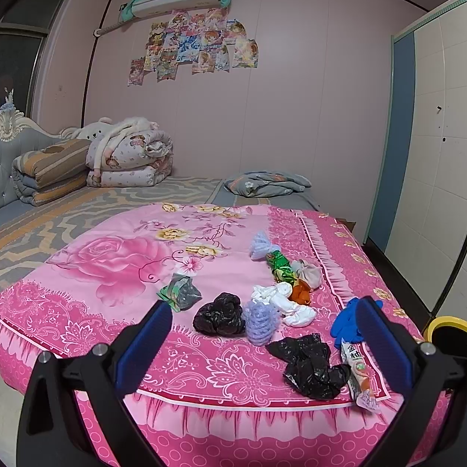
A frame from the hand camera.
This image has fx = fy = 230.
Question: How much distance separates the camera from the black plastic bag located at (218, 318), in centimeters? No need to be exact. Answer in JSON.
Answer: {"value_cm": 30}

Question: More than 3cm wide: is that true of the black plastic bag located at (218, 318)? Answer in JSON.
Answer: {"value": true}

